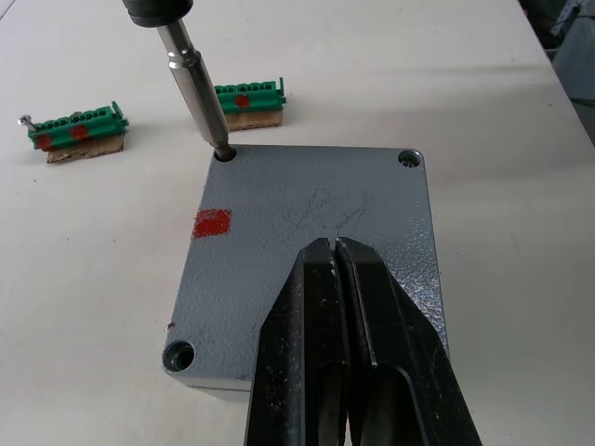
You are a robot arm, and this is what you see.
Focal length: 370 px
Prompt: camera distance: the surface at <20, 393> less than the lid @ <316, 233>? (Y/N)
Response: N

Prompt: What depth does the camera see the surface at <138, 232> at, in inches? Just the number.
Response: 6.9

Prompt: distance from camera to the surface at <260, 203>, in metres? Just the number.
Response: 0.117

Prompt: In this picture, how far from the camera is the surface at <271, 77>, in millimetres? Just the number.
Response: 232

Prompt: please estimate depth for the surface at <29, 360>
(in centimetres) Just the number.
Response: 14.7

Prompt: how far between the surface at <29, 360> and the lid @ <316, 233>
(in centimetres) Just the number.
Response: 13.4

